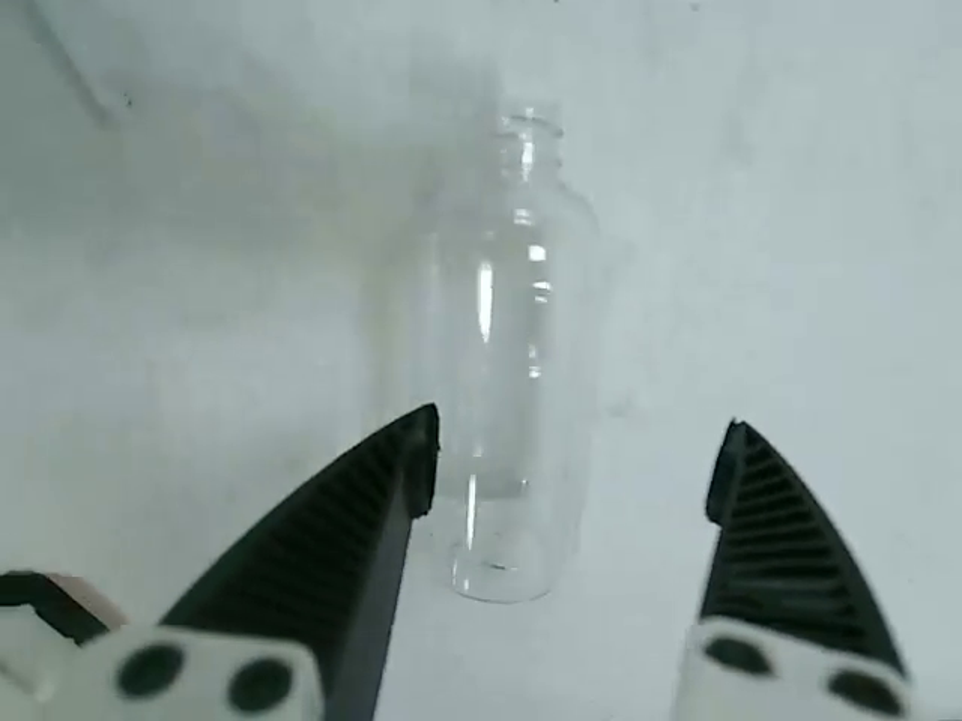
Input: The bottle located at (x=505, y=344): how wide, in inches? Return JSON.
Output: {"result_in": 1.9}
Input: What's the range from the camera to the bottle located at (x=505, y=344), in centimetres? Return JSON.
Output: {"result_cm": 17.5}
